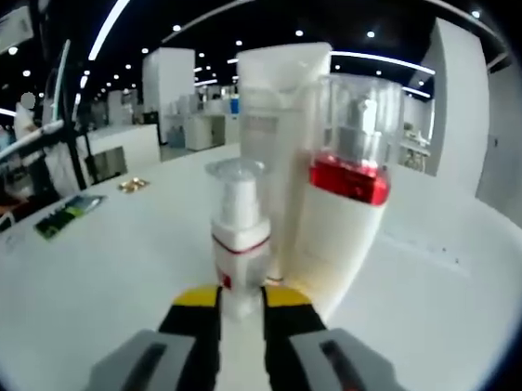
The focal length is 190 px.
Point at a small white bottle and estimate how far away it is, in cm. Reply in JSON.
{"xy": [241, 229], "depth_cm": 9.6}
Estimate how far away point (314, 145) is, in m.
0.087
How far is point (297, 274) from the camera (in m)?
0.104
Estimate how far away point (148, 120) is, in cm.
394.7
